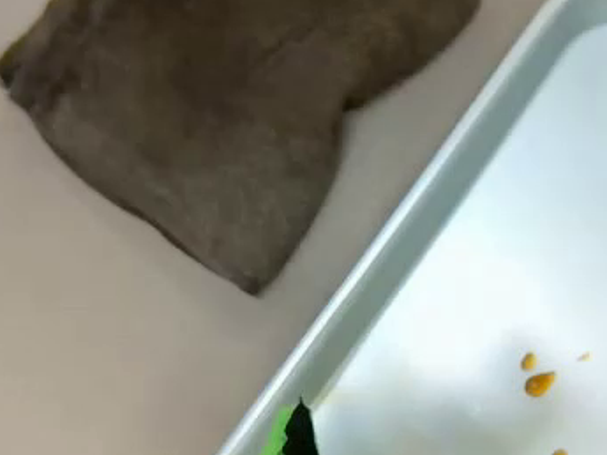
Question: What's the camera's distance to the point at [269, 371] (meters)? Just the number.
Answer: 0.243

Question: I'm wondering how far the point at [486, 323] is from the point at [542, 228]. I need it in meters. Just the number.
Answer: 0.044

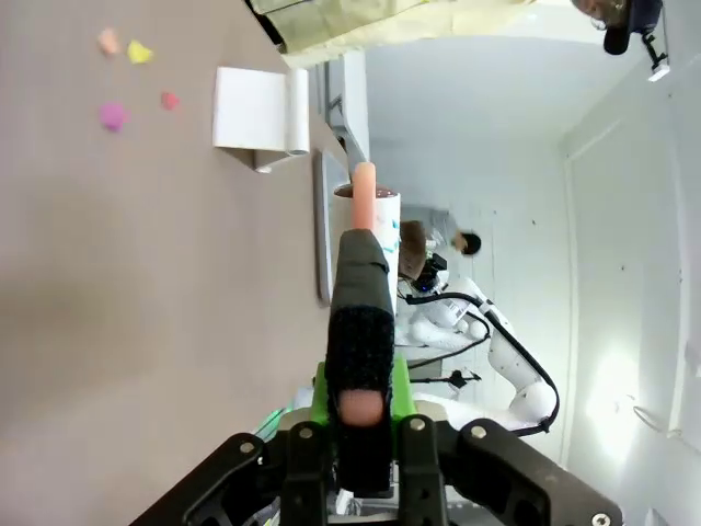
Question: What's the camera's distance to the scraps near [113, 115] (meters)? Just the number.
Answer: 0.245

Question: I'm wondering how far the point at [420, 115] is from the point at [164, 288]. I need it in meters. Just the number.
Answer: 3.833

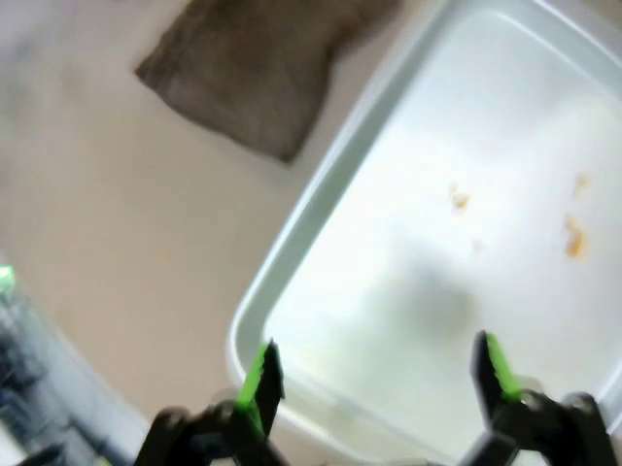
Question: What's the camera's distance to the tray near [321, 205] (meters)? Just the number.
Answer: 0.227

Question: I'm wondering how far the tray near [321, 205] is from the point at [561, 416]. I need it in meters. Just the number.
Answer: 0.183

